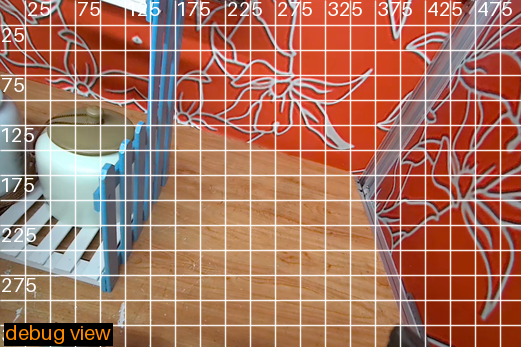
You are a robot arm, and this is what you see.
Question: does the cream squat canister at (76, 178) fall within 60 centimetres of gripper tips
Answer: yes

